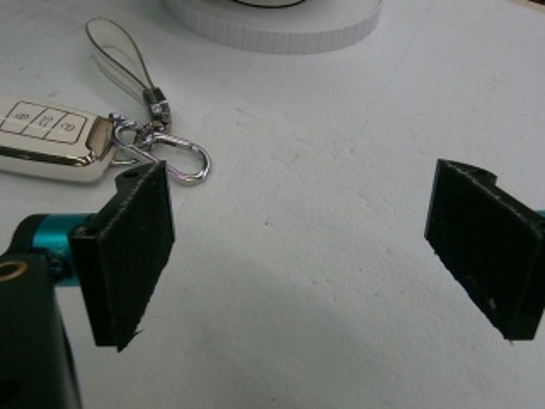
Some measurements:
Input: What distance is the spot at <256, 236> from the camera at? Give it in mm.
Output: 155 mm.
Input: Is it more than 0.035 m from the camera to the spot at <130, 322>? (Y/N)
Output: Y.
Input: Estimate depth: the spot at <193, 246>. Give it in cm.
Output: 14.9 cm.
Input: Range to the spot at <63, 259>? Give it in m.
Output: 0.075 m.
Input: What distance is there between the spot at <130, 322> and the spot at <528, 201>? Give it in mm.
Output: 189 mm.
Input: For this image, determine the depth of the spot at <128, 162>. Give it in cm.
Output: 16.8 cm.
